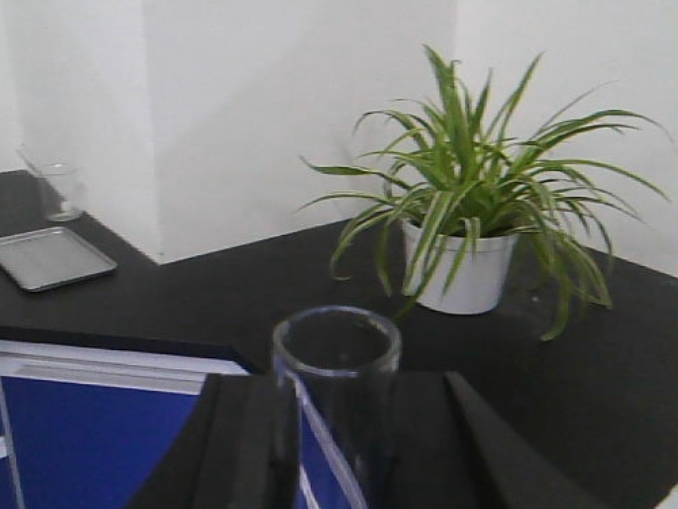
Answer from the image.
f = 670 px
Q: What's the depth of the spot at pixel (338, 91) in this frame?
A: 1230 mm from the camera.
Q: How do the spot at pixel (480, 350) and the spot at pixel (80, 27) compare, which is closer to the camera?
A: The spot at pixel (480, 350) is the nearer one.
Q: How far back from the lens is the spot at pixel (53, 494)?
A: 1053 mm.
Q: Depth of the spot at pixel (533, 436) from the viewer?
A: Roughly 726 mm.
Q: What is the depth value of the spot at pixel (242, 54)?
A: Close to 1076 mm.
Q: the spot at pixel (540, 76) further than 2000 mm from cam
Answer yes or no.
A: No.
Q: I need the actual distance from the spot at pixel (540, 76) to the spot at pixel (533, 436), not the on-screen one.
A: ~759 mm
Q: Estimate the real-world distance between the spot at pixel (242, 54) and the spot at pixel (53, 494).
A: 755 mm or so.
